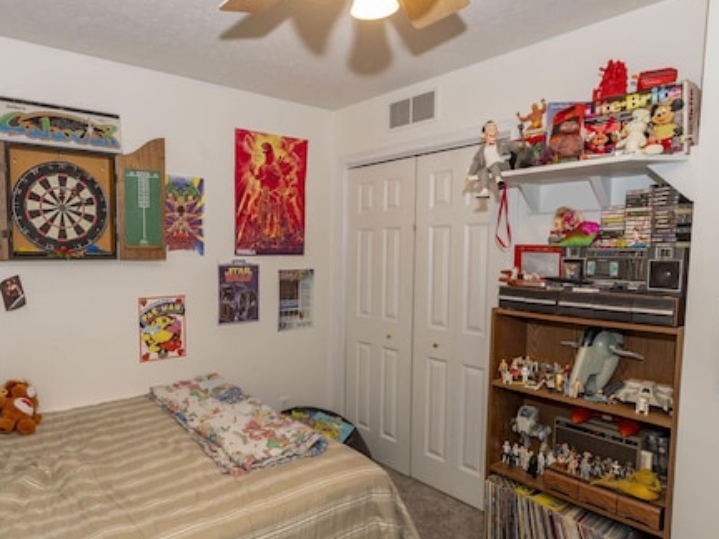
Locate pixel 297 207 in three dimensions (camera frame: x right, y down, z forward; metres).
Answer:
(-0.43, -0.41, 3.28)

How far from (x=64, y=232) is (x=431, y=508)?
2.45 m

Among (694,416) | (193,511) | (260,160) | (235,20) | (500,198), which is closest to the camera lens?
(193,511)

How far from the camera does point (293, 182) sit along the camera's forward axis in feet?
10.7

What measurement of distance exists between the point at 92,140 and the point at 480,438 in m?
2.58

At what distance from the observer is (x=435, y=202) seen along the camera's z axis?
9.56 ft

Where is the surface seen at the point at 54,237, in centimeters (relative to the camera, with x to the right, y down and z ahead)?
(-151, -16, 228)

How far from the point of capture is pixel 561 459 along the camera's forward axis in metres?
2.20

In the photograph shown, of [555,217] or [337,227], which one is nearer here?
[555,217]

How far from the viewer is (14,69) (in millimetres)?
2174

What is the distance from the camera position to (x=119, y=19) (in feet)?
6.62

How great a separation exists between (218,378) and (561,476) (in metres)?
1.79

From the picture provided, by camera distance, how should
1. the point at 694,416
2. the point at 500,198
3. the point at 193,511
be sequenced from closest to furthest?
1. the point at 193,511
2. the point at 694,416
3. the point at 500,198

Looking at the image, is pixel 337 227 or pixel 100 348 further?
pixel 337 227

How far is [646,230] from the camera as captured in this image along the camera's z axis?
1994 mm

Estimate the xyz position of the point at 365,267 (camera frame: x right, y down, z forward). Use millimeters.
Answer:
(24, -13, 3354)

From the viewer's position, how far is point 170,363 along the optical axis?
2732 mm

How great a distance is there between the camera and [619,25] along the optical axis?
87.6 inches

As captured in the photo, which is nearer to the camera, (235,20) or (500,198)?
(235,20)

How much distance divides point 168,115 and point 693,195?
243 centimetres

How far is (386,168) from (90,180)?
173cm

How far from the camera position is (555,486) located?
2055 millimetres

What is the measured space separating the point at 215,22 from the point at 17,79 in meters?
1.00
